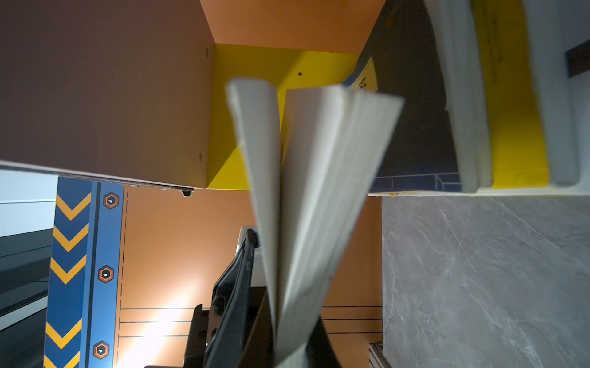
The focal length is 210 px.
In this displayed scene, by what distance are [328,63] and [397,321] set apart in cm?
55.7

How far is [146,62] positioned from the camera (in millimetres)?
145

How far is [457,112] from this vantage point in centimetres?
11.6

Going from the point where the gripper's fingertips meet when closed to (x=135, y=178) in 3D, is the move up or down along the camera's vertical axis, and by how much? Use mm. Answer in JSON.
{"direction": "up", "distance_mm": 50}

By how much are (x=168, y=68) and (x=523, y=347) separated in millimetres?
479

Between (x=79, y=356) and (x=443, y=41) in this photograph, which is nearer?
(x=443, y=41)

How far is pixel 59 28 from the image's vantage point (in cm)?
8.7

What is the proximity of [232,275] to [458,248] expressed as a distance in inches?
14.57

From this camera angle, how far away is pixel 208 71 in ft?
0.921

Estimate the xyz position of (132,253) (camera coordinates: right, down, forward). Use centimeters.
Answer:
(-45.2, 20.6, 60.2)

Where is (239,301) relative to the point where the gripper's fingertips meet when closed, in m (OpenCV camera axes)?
(-0.029, 0.020, 0.032)

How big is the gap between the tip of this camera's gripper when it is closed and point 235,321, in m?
0.053

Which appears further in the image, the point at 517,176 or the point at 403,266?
the point at 403,266

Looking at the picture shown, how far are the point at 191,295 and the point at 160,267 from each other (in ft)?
0.392

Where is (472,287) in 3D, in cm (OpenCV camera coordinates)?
(27.9, 15.6, 31.3)

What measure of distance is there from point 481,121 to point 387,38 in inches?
3.53

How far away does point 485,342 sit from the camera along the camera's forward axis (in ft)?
0.956

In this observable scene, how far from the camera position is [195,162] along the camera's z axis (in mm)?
243

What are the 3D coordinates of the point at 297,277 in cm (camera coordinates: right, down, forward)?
(0.3, 2.8, 6.3)

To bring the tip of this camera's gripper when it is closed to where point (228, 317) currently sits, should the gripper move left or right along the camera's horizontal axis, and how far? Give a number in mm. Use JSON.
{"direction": "left", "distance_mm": 35}

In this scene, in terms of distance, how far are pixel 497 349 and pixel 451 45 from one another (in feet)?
1.230

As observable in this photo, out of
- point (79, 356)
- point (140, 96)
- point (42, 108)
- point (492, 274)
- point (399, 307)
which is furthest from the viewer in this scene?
point (79, 356)

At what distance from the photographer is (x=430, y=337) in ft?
1.290

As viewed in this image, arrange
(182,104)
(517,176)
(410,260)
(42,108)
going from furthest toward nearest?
(410,260)
(182,104)
(517,176)
(42,108)

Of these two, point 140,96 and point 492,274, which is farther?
point 492,274

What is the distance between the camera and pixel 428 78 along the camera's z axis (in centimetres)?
12.7

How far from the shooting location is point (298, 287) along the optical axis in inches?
2.51
